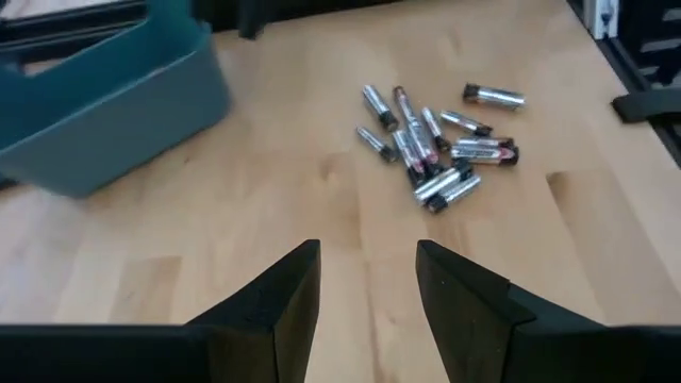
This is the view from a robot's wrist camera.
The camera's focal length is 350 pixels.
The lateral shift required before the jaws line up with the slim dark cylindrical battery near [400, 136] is 3.6 cm to the right.
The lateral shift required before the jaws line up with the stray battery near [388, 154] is 2.6 cm to the right.
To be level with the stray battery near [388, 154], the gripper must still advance 17.6 cm.
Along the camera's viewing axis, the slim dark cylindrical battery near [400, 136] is 28.0 cm out.
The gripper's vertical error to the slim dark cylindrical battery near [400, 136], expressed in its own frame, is 0.4 cm up.
